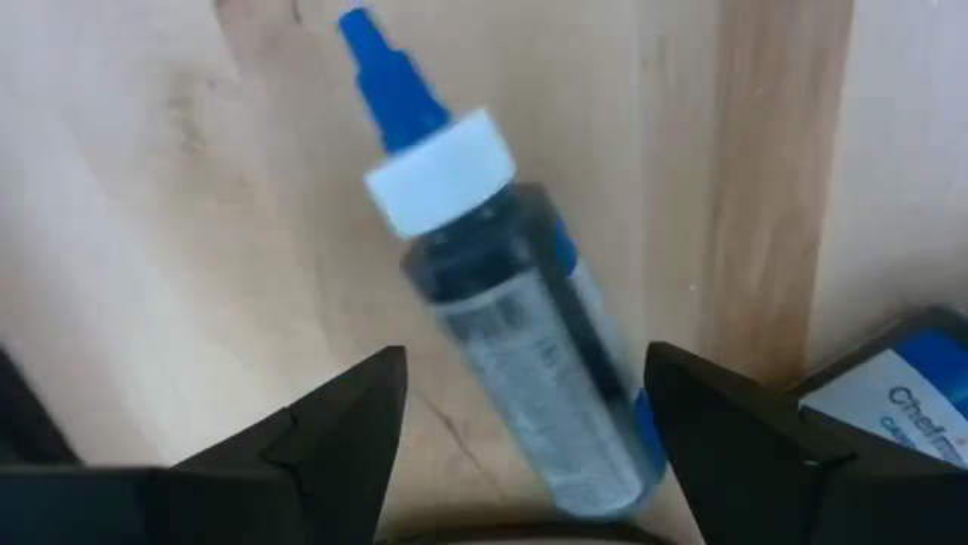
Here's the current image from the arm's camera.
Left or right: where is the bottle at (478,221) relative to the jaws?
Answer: left
